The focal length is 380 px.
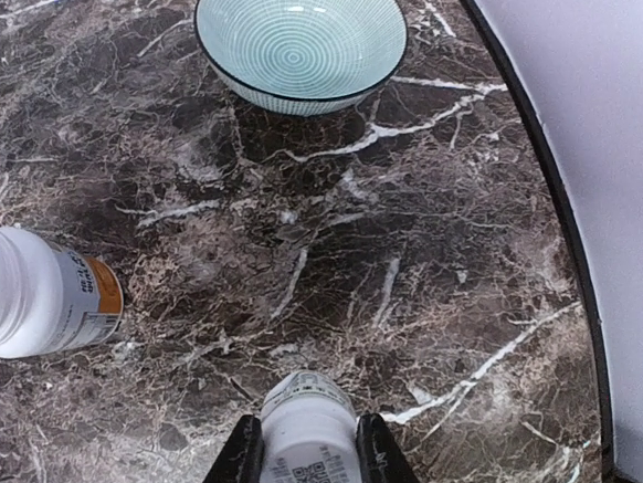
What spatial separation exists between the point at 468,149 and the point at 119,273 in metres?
0.232

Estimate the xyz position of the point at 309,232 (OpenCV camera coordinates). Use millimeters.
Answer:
(-6, -5, 211)

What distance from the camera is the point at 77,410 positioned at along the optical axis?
0.168 meters

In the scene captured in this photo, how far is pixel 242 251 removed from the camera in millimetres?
202

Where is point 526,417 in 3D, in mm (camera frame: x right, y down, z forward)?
(140, 119, 214)

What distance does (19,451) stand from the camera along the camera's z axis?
0.154 m

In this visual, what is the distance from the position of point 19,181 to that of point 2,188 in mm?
14

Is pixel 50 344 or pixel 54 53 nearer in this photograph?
pixel 50 344

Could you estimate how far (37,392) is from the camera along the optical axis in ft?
0.540

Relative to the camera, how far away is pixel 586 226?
0.965 feet

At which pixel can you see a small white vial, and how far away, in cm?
(306, 421), 8.6 cm

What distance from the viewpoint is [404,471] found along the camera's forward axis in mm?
67

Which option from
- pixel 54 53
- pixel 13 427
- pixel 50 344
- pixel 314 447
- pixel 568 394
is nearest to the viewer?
pixel 314 447

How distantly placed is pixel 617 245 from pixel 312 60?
29.5cm

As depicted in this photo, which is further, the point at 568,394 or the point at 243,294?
the point at 568,394

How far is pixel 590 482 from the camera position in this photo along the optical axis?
214 mm

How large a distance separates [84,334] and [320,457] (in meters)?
0.122

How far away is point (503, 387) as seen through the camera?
0.214 meters
